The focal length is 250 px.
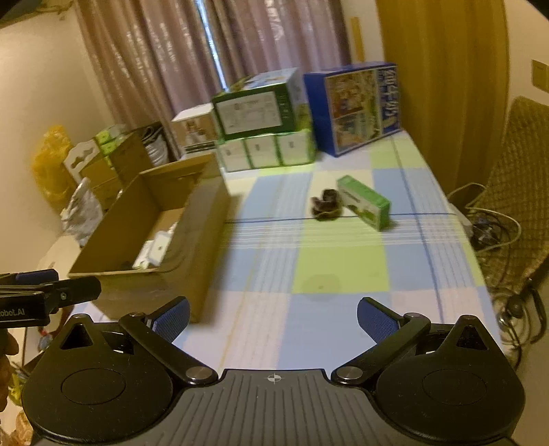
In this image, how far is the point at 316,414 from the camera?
0.044 m

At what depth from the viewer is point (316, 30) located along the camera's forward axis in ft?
3.786

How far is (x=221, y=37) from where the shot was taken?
1205mm

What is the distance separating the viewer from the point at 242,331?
35.6cm

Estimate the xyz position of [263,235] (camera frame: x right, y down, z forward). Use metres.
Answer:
(-0.020, -0.005, 0.505)

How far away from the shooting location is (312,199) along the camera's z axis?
499 mm

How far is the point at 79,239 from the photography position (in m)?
1.072

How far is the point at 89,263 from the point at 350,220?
1.655 feet

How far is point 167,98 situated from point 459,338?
1.970 meters

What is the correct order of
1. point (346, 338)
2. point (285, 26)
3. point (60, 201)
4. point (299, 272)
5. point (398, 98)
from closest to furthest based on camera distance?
point (346, 338), point (299, 272), point (398, 98), point (285, 26), point (60, 201)

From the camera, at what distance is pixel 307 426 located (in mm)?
41

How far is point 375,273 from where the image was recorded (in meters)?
0.377

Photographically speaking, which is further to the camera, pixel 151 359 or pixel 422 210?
pixel 422 210

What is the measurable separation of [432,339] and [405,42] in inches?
33.75

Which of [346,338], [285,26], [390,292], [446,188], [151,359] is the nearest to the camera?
[151,359]

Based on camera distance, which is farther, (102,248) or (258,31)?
(258,31)

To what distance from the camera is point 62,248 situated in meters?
1.252

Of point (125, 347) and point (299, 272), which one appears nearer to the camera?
point (125, 347)

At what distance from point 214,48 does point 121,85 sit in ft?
2.864

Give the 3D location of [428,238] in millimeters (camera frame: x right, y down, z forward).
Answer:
(277, 1, 399)

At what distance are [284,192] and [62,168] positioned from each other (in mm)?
1508

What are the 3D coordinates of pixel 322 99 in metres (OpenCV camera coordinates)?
(0.122, -0.341, 0.561)

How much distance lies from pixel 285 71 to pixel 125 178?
3.504ft
